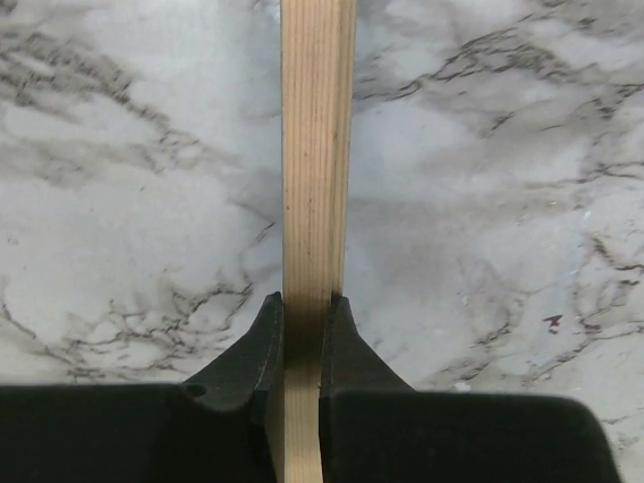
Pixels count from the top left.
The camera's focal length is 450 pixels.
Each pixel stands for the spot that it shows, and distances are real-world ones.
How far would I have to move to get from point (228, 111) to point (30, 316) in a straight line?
113mm
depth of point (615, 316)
174mm
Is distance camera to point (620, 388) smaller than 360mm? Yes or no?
yes
